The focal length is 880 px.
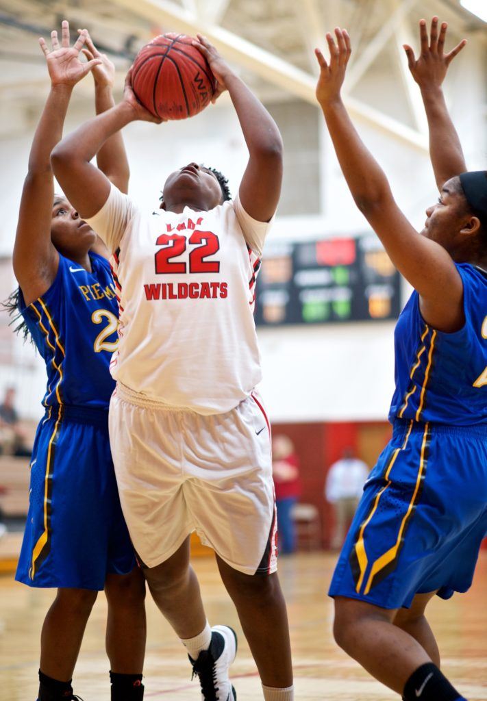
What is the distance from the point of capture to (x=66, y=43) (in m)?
3.54

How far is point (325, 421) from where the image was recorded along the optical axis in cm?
1688

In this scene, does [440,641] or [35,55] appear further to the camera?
[35,55]

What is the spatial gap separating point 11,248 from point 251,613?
15534 millimetres

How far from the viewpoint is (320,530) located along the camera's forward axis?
16969 mm

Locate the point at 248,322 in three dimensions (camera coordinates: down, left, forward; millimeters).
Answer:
(-100, -17, 3182)

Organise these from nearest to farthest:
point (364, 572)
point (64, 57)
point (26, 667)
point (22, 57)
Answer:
point (364, 572) → point (64, 57) → point (26, 667) → point (22, 57)

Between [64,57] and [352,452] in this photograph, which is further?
[352,452]

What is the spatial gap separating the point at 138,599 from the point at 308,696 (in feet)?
3.25

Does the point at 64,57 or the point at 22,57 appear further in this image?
the point at 22,57

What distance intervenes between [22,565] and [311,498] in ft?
46.2

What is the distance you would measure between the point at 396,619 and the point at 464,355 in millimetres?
1041

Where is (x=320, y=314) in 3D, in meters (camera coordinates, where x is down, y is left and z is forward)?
(-0.65, -1.41, 16.03)

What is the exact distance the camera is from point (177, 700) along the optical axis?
3.88 m

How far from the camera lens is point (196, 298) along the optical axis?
3.10m

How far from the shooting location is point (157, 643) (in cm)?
572

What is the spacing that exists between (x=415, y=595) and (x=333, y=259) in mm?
12943

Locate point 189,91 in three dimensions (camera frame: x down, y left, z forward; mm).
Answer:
(-967, 202, 3285)

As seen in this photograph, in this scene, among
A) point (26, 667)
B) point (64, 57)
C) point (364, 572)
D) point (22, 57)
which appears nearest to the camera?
point (364, 572)

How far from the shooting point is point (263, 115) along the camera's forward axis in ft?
10.4

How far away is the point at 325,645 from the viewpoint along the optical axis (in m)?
5.49

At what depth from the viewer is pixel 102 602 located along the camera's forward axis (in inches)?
333

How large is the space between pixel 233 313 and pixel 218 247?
24cm
